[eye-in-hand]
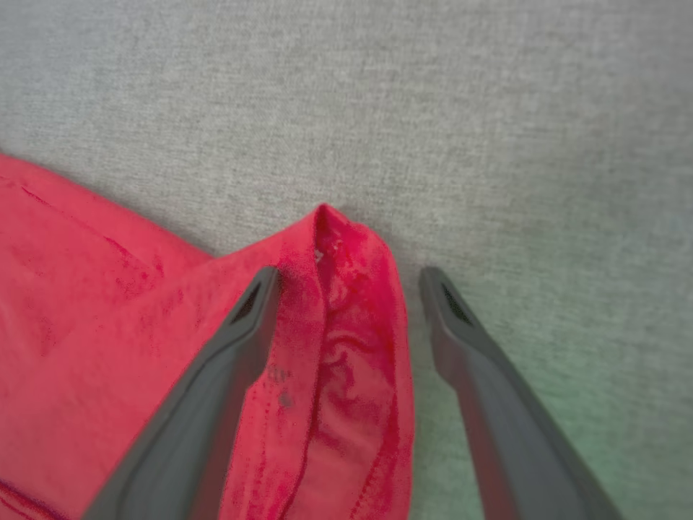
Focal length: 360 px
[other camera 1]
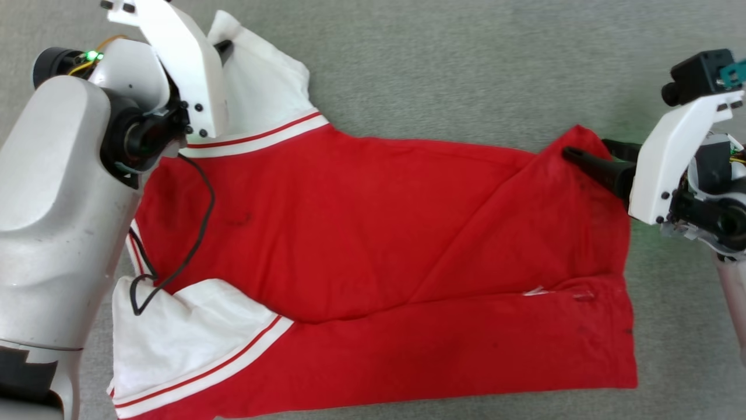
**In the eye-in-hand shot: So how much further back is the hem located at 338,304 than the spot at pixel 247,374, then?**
0.028 m

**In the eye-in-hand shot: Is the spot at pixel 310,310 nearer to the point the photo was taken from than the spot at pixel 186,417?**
no

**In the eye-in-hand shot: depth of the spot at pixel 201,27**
0.134 m

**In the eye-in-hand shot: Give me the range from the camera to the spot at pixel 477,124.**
0.101 m

